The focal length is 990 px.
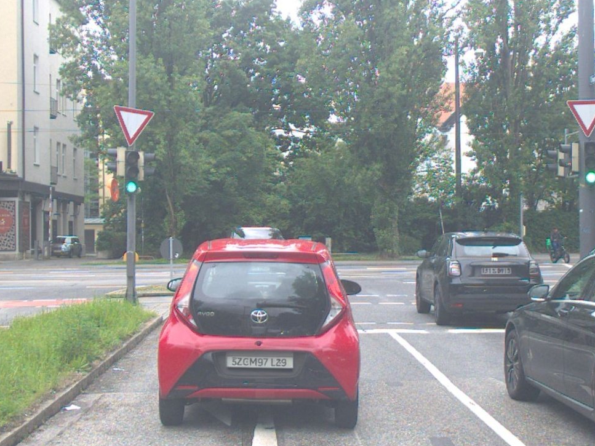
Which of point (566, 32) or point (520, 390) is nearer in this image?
point (520, 390)

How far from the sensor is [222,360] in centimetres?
746

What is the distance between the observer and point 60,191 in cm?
7229

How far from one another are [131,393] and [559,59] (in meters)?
50.6

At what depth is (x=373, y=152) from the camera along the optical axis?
5120 centimetres

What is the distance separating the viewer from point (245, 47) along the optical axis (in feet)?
225

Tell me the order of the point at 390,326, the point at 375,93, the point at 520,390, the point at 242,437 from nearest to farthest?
1. the point at 242,437
2. the point at 520,390
3. the point at 390,326
4. the point at 375,93

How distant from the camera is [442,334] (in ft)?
52.2

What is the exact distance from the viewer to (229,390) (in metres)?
7.43

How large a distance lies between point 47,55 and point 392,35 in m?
26.5

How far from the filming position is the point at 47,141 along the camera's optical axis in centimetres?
6477

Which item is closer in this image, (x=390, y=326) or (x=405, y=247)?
(x=390, y=326)

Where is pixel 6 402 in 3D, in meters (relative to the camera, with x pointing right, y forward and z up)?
(-2.23, 7.61, -1.31)

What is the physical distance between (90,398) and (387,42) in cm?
4140

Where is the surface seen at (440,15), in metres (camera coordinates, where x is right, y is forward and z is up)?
(7.09, 49.39, 9.83)

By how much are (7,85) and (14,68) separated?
3.32 ft

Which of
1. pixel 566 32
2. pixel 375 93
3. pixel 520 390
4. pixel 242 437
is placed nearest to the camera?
pixel 242 437

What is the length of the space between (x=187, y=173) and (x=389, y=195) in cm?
1055

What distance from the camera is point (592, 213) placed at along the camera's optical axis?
6069 cm

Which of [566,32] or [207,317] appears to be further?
[566,32]

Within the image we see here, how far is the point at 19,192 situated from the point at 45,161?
6121 mm

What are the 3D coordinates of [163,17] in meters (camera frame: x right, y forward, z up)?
(-6.74, 50.09, 9.88)

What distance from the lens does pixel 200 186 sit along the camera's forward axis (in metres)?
56.2
